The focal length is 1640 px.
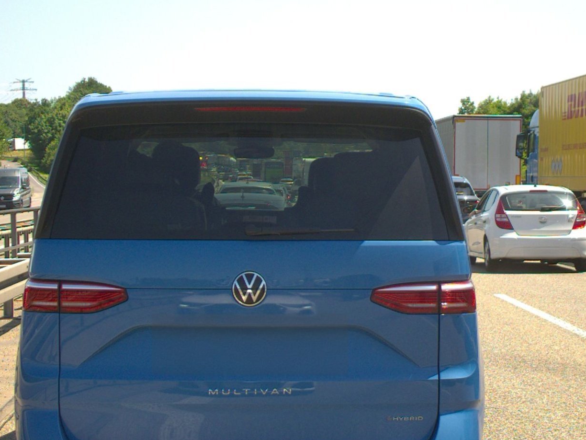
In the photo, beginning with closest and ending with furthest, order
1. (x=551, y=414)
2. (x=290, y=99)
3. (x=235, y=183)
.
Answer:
(x=235, y=183) < (x=290, y=99) < (x=551, y=414)

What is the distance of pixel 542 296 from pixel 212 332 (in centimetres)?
1574

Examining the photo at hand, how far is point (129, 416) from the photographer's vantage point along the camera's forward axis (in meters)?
6.14

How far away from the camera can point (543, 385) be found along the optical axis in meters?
12.2

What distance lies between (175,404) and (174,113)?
1081 mm

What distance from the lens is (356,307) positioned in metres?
6.12

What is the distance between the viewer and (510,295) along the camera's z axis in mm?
21492

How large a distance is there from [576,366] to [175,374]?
7.81 meters

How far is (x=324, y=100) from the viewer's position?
22.1 ft

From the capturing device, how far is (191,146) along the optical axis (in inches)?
245

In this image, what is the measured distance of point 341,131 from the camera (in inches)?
247

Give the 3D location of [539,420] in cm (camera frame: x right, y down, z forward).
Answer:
(157, 127, 1048)

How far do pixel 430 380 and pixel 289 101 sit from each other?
3.94 feet

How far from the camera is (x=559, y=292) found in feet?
73.6

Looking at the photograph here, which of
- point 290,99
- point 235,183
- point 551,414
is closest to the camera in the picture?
point 235,183

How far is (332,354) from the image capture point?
6.14 meters

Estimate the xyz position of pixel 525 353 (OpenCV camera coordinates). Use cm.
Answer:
(204, 117, 1443)

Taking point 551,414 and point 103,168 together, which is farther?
point 551,414

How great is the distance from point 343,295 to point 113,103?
1462 millimetres

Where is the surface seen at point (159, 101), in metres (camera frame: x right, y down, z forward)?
(-0.56, -0.49, 6.88)

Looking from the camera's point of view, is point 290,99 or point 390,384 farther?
point 290,99

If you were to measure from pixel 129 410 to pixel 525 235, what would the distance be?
2168 centimetres
